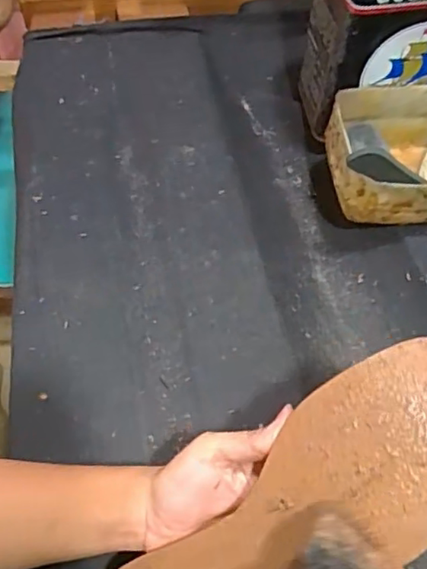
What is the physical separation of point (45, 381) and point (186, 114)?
33.9 cm

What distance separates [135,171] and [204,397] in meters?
0.250

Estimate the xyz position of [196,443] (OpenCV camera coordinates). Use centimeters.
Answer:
(-1.0, 9.0, 33.8)

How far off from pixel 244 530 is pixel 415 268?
12.92 inches

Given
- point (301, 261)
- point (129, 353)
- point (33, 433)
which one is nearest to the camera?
point (33, 433)

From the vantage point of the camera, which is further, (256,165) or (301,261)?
(256,165)

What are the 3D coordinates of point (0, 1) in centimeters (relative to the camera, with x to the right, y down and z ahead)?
(-27.0, -35.7, 74.0)

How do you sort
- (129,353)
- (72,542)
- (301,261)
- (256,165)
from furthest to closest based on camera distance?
(256,165)
(301,261)
(129,353)
(72,542)

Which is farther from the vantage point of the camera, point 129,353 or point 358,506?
point 129,353

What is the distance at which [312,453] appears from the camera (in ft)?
1.012

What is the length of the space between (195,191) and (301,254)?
12.1 cm

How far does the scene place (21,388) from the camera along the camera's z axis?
45.7cm

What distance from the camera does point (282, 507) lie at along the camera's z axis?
1.018 feet

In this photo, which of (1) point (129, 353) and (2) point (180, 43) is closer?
(1) point (129, 353)

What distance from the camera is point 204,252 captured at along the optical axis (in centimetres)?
54.7

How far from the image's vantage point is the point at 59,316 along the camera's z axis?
49.4 centimetres

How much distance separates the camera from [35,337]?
1.580ft

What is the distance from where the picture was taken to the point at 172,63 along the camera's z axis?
0.687 meters

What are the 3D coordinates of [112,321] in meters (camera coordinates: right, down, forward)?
(-0.086, 0.031, 0.496)

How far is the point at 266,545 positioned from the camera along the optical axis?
311 millimetres

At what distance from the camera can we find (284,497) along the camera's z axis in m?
0.311

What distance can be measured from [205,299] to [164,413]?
10.9 cm

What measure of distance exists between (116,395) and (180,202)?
206 millimetres
